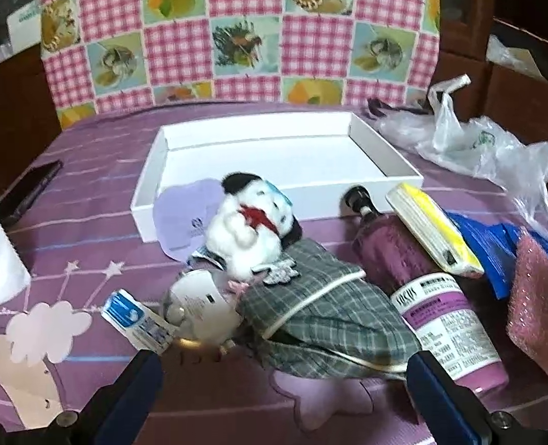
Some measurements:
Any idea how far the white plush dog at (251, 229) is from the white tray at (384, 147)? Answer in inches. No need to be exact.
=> 9 inches
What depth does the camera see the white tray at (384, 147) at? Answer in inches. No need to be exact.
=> 13 inches
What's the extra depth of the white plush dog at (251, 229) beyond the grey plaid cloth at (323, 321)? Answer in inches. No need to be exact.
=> 2 inches
